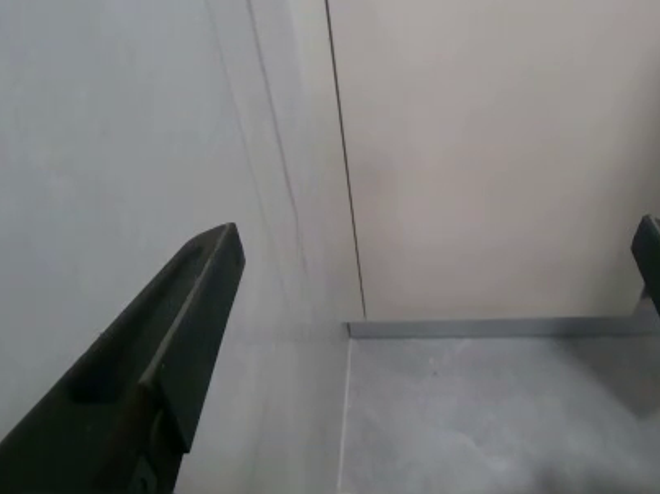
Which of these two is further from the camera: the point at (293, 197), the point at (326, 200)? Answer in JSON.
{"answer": "point at (326, 200)"}

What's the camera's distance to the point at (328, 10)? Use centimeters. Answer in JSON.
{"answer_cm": 52.7}

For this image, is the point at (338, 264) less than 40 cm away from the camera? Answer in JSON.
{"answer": false}

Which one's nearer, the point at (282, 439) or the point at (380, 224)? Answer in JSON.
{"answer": "point at (282, 439)"}

